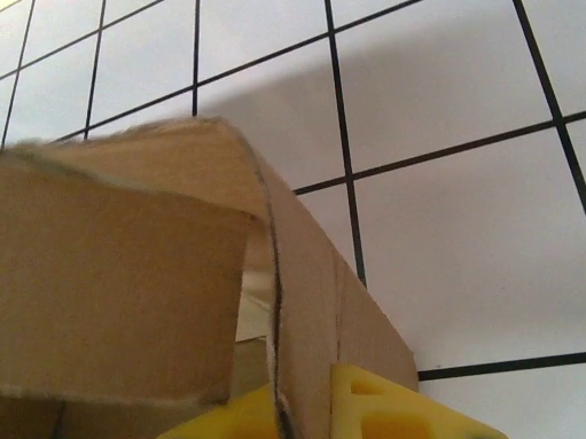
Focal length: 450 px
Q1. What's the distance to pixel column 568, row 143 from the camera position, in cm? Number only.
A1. 19.1

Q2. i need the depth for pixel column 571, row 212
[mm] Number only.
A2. 181

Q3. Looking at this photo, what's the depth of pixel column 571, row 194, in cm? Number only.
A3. 18.3

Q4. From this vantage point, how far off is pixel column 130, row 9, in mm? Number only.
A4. 380

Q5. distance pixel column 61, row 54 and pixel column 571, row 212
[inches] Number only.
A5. 16.2

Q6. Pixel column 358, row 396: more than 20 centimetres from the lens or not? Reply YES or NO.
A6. NO

